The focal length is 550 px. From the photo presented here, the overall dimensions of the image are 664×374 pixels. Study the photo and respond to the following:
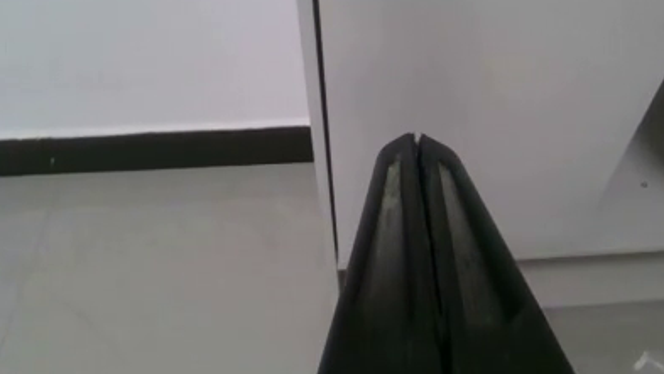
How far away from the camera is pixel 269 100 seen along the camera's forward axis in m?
0.779

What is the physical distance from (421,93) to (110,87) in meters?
0.509

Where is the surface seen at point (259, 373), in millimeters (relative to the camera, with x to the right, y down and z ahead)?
(-91, 232, 693)

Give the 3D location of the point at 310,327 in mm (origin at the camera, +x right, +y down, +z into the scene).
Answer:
(-29, 183, 722)

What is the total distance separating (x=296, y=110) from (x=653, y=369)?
59.1 centimetres

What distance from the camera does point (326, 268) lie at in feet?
2.515

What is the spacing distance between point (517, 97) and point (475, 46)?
6.4cm

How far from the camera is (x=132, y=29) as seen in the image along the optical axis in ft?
2.266

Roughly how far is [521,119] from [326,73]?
0.541 feet

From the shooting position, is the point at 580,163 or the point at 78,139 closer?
the point at 580,163

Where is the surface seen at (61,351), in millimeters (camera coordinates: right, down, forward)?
(-345, 209, 720)

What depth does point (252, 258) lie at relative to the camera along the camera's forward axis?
2.561 feet

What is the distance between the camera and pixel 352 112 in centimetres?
42.0

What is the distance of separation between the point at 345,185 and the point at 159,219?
16.93 inches

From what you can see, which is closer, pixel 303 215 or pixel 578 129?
pixel 578 129

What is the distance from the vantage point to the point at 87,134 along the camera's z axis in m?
0.815

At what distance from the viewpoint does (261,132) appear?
2.671 feet

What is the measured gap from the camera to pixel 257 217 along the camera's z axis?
0.815 metres

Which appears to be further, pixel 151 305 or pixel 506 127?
pixel 151 305

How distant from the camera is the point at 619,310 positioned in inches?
28.43

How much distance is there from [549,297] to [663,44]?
41.7 centimetres
